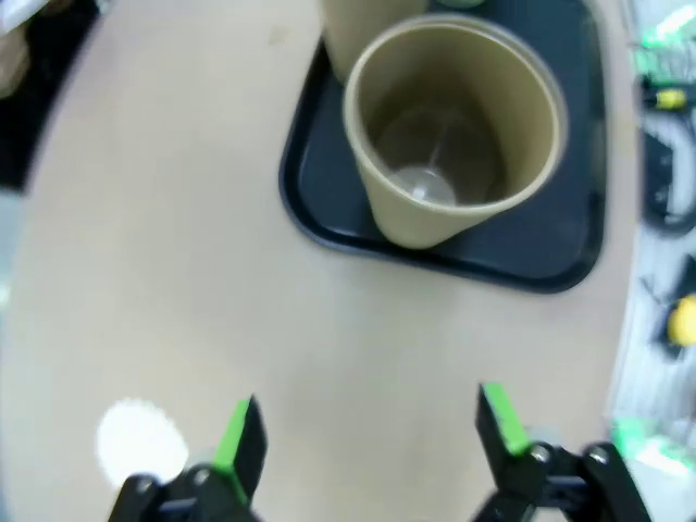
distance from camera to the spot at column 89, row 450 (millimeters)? 287 mm
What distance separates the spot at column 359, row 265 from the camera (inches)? 11.5 in
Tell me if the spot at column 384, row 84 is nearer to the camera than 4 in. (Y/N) N
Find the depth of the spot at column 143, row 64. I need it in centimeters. 32.6 cm
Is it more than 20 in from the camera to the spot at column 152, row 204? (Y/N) N
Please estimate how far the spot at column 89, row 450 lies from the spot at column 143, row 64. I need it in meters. 0.378 m
